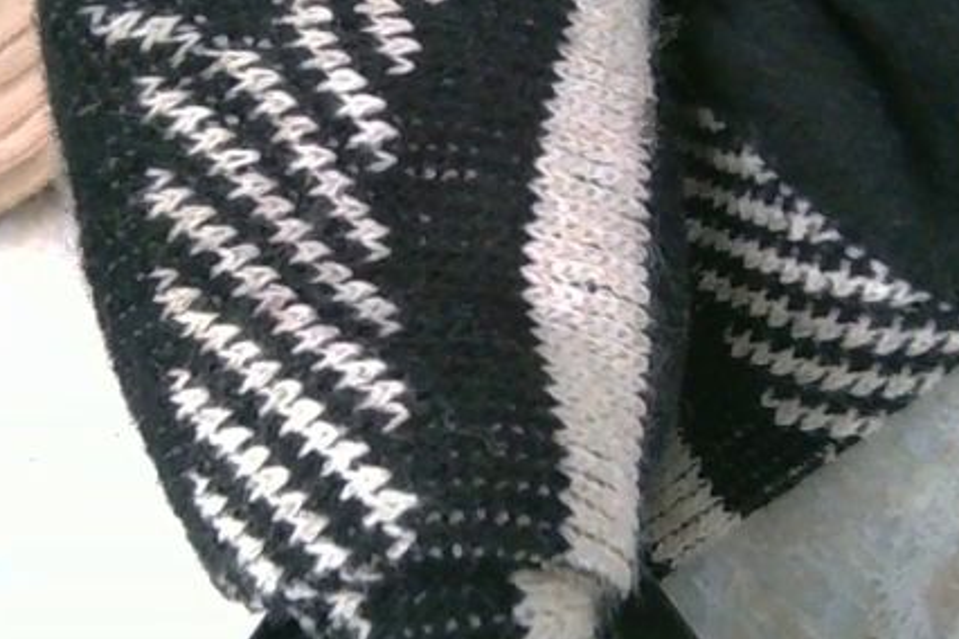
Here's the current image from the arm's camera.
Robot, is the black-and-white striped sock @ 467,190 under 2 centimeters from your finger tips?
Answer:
no
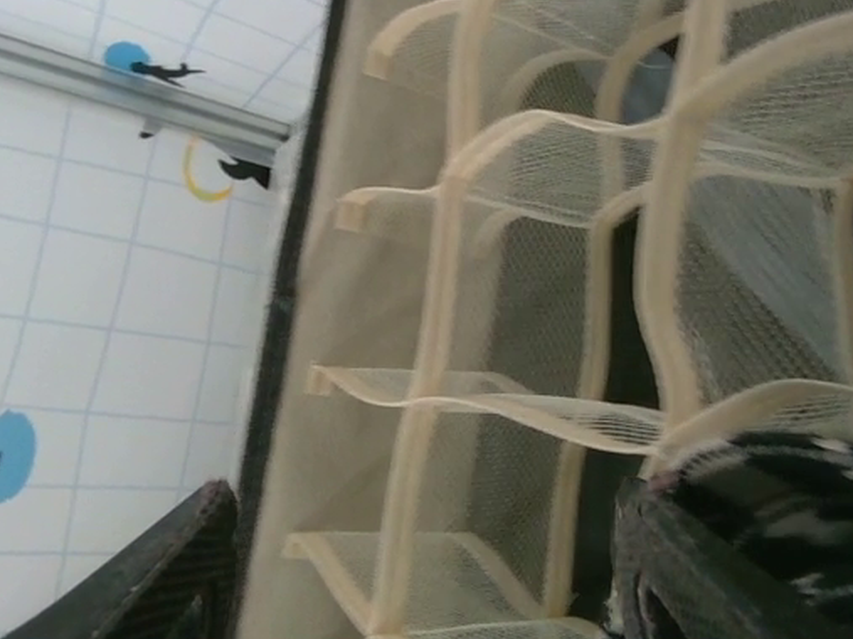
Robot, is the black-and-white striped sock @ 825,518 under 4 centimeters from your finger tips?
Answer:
no
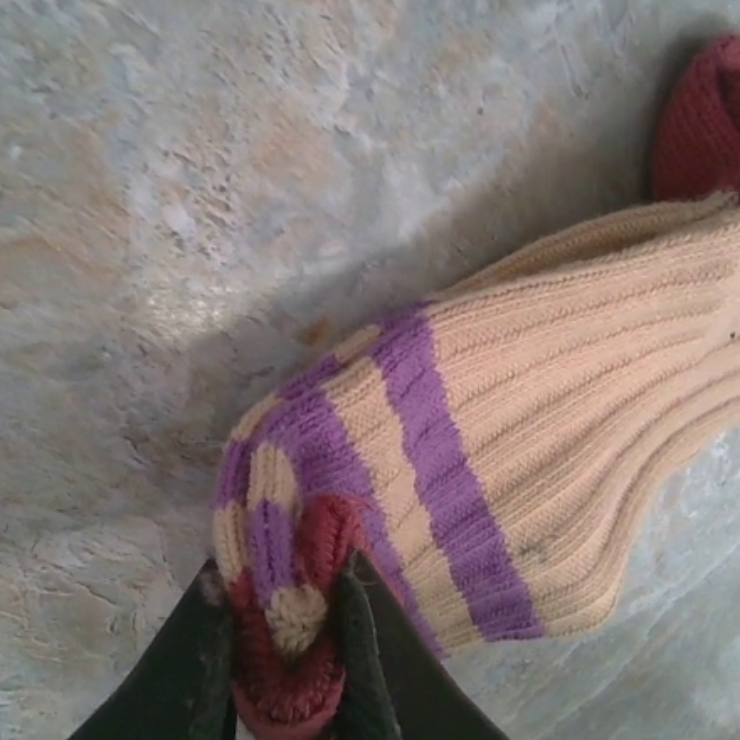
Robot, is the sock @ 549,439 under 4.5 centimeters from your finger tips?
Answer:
no
